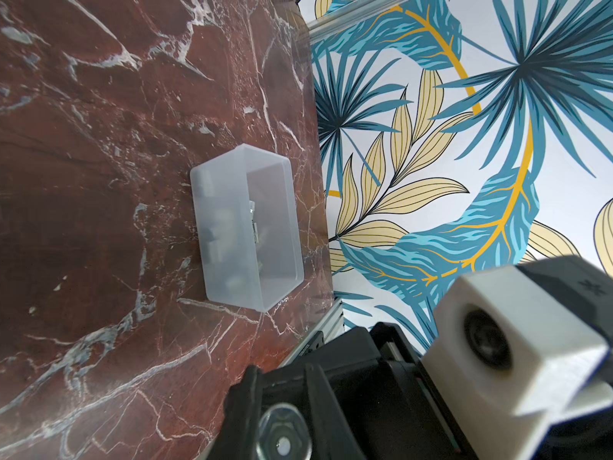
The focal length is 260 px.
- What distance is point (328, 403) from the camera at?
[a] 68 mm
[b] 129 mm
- a
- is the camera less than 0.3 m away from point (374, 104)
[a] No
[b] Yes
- a
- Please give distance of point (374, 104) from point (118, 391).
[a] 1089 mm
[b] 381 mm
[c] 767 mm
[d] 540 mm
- c
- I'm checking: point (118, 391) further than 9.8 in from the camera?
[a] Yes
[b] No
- b
